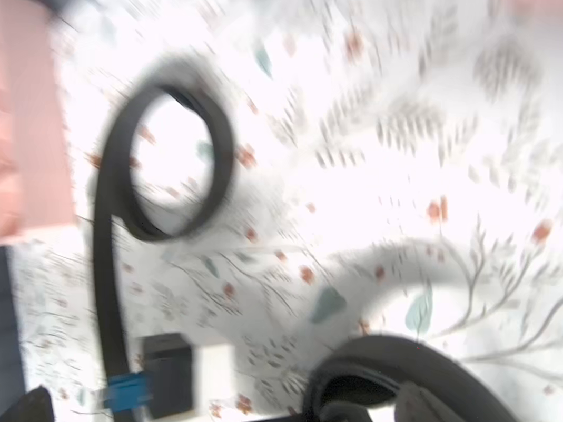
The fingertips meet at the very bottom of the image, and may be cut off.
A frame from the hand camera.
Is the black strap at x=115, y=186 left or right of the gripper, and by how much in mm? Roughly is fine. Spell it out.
one hundred twenty-nine millimetres to the left

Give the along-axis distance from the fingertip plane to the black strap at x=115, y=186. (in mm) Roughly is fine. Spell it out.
two hundred eighty-nine millimetres

